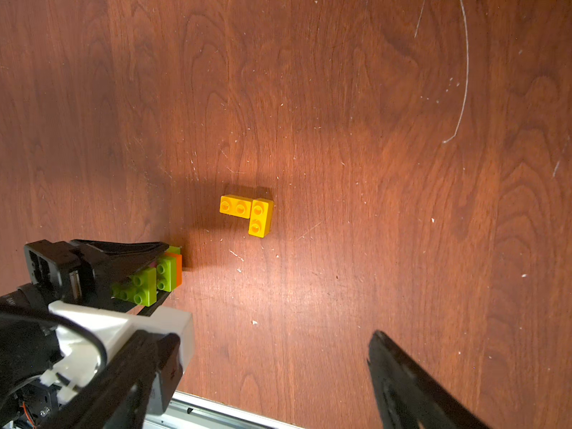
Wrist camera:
* **range to the carrot at pixel [154, 278] (inches):** 9.0
* **sensor-to-point [459, 262] distance (inches):** 8.3
* **larger camera distance point [17, 194] or point [343, 307]:** point [17, 194]
* **Euclidean distance the carrot at pixel [154, 278] to point [166, 127] (inches):** 5.9
* **depth to point [227, 167] (inches):** 9.5
* **viewer distance to point [166, 127] (inches):** 9.9
* **measured depth of point [3, 152] (inches):** 12.5
